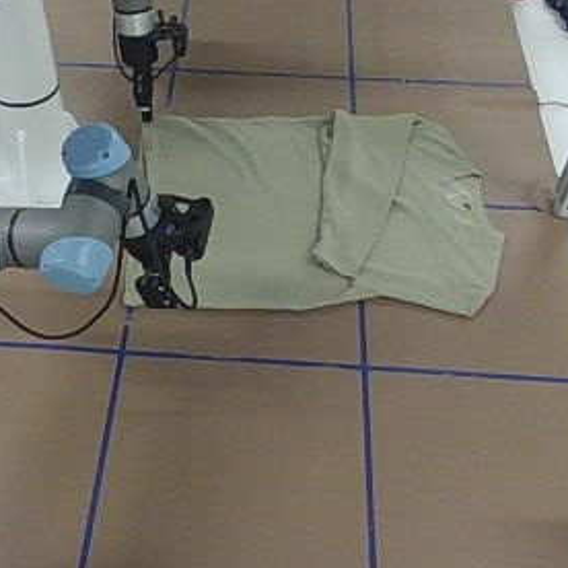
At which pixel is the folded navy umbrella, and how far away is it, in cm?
(564, 1), 203.3 cm
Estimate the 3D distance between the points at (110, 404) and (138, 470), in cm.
12.8
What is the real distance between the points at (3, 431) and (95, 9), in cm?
120.0
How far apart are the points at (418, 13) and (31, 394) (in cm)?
138.3
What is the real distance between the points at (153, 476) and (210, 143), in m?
0.769
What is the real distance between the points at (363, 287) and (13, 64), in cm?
67.9
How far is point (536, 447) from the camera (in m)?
1.155
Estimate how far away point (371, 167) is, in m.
1.509
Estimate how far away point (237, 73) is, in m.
1.710
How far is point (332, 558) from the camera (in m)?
1.054
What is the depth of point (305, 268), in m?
1.368
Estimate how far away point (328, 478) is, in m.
1.123
